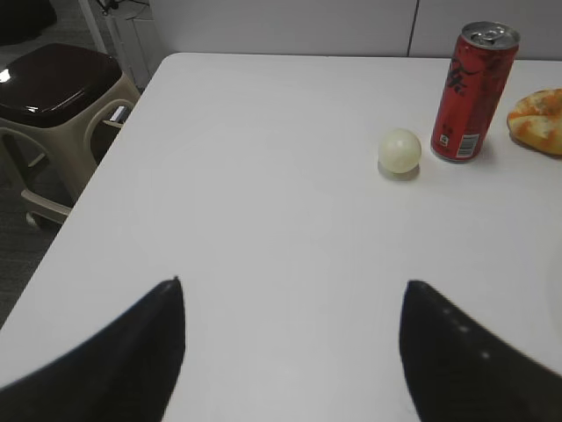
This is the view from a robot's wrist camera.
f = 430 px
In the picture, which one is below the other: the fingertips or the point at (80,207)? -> the fingertips
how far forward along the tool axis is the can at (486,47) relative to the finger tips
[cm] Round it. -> 32
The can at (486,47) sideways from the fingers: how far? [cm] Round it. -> 18 right
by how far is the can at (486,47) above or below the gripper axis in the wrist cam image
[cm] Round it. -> 6 up
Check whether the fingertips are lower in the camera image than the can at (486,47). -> yes
